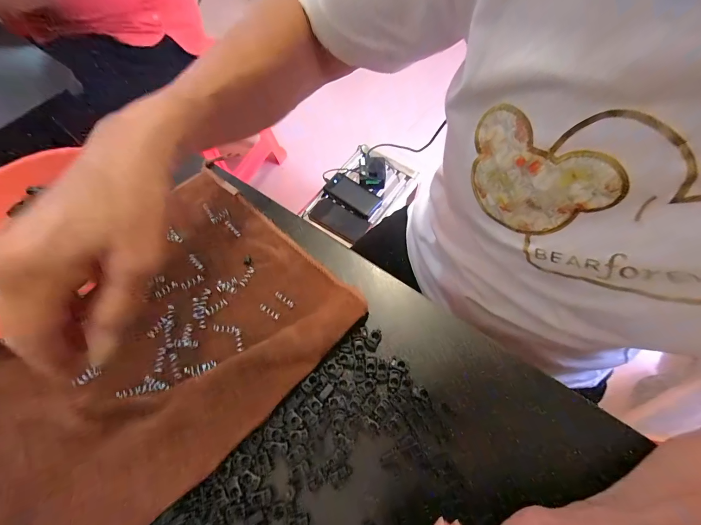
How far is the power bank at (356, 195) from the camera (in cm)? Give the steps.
Edge pixels: (329, 180), (376, 209)
Real size ≈ 15.0 cm
Size in the image = √((376 − 329)² + (209 − 180)²) = 55 px
Focal length ≈ 310 px
Depth = focal length × real size ÷ size in the image = 310 × 15.0 ÷ 55 = 84.5 cm
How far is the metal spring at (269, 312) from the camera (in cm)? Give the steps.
Edge pixels: (259, 305), (279, 317)
Real size ≈ 2.0 cm
Size in the image = √((279 − 259)² + (317 − 305)²) = 23 px
Depth = focal length × real size ÷ size in the image = 310 × 2.0 ÷ 23 = 27.0 cm
